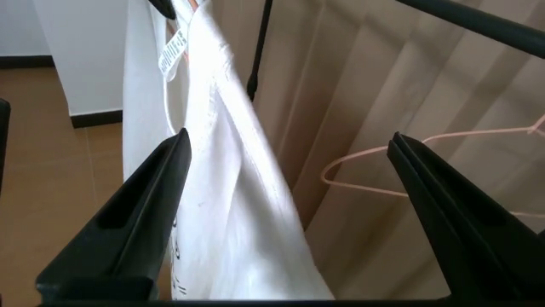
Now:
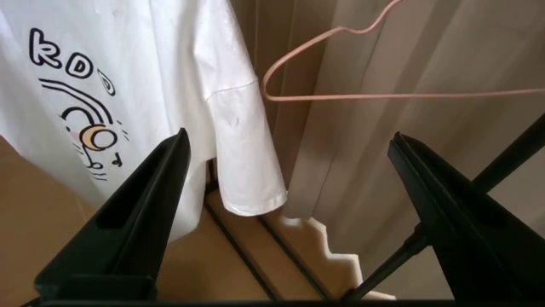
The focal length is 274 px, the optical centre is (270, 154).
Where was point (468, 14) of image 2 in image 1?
[481, 134]
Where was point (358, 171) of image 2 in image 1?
[367, 240]
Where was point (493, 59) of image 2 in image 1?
[499, 172]
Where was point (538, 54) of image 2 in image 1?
[535, 177]
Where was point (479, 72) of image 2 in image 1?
[487, 180]
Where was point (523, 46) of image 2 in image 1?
[523, 168]
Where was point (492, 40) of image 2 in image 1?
[499, 157]
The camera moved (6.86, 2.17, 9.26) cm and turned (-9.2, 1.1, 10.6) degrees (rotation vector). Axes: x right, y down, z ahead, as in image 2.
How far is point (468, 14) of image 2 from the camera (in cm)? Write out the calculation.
Same point in image 1: (481, 134)
Lens distortion: small
With the camera's turn undone = (481, 134) rotated by (9.2, -1.1, -10.6) degrees = (469, 50)
Shift in y = 50 - 14 = 36 px
Pixels from centre = 50 - 154 = -104 px
Depth = (focal length * move down - pixels from centre * move ahead) / shift = (274 * 2.17 - (-104) * 9.26) / 36 = (594.58 - (-963.04)) / 36 = 1557.62 / 36 = 43.3 cm
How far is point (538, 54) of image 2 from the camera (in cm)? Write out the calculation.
Same point in image 1: (535, 177)
Lens distortion: too large to triangulate
Depth by eye: about 39.0 cm
